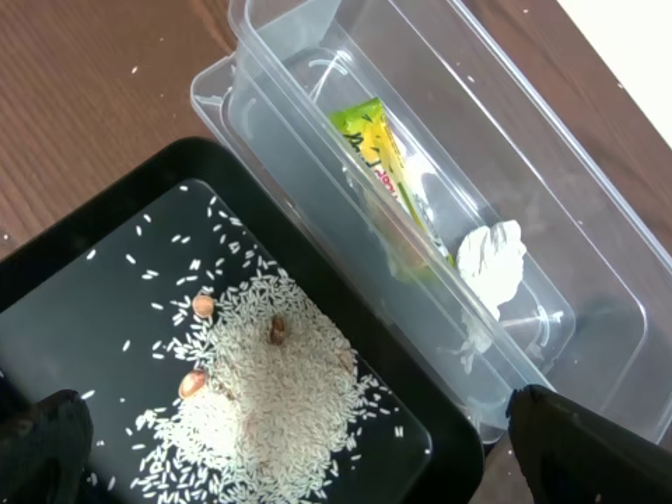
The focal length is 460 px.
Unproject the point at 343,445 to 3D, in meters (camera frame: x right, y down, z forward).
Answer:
(0.004, 0.125, 0.293)

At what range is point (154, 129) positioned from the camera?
0.300 metres

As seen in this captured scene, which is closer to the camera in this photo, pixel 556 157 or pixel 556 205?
pixel 556 157

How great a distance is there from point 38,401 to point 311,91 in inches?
11.12

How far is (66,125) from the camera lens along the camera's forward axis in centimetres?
27.7

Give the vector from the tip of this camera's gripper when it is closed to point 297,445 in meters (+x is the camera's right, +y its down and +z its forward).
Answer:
(-0.015, 0.087, 0.187)

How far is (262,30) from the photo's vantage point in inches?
10.05

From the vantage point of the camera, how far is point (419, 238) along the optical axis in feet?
0.761

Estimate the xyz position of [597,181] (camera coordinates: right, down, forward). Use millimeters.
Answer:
(166, -45, 304)

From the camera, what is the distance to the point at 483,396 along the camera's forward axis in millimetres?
313

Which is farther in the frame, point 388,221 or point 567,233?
point 567,233

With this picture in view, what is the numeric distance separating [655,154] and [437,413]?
1.345 feet

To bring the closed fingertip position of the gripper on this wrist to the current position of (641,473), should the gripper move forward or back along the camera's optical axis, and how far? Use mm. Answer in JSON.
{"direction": "back", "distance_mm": 30}

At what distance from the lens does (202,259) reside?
0.288 meters

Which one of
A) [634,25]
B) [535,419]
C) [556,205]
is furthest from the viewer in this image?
[634,25]

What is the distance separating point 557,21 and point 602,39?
5.1 centimetres

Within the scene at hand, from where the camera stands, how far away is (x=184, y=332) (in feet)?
0.893

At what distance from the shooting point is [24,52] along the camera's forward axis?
27.8cm

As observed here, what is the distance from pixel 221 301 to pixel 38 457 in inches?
8.44

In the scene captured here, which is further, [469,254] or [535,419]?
[469,254]

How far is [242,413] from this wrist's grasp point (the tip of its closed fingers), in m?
0.196

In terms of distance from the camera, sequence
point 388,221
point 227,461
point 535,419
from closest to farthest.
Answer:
point 535,419 < point 388,221 < point 227,461

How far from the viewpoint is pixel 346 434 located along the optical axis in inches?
11.64

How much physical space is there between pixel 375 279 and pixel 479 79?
0.151 metres

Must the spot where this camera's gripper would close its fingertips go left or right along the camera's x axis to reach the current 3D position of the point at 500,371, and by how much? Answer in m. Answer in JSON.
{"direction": "right", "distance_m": 0.102}

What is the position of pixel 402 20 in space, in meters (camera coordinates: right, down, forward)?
(0.045, -0.160, 0.319)

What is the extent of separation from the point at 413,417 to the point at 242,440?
12.0 centimetres
